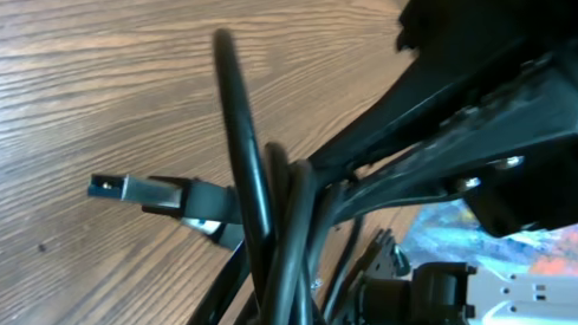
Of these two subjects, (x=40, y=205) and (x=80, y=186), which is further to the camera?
(x=80, y=186)

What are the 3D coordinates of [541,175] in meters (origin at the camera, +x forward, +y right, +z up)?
(0.143, 0.095, -0.005)

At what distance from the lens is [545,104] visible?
10.4 cm

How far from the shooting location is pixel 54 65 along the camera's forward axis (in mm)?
277

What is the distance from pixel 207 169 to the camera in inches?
14.66

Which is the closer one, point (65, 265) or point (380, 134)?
point (380, 134)

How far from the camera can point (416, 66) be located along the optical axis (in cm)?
11.2

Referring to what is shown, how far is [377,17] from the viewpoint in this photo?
30.07 inches

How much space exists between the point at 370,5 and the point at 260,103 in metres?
0.423

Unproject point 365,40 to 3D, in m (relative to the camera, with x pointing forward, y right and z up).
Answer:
(0.702, 0.139, 0.220)

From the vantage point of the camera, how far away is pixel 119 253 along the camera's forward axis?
29.2 centimetres

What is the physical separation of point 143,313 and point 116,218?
7.9 centimetres

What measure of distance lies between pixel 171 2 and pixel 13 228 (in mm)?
242

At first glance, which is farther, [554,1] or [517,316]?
[517,316]

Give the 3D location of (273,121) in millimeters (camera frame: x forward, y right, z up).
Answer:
(463, -19, 49)

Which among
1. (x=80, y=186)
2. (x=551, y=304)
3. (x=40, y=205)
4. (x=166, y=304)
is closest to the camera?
(x=40, y=205)

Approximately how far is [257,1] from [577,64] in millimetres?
421

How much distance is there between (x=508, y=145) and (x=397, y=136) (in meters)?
0.030

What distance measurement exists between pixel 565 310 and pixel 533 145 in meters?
0.329

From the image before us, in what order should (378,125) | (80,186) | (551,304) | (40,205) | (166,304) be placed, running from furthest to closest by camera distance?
(551,304) → (166,304) → (80,186) → (40,205) → (378,125)

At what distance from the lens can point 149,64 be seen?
34.0cm

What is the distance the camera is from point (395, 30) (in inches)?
32.60

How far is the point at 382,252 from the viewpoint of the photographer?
1.893 ft
